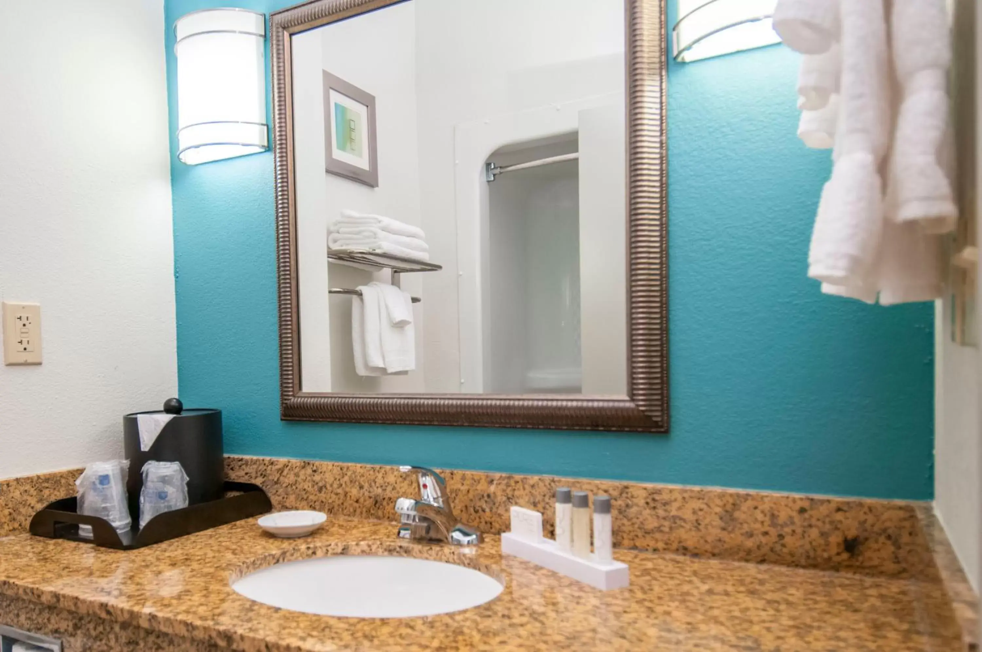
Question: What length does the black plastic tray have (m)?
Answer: 0.331

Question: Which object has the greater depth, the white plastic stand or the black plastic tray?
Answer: black plastic tray

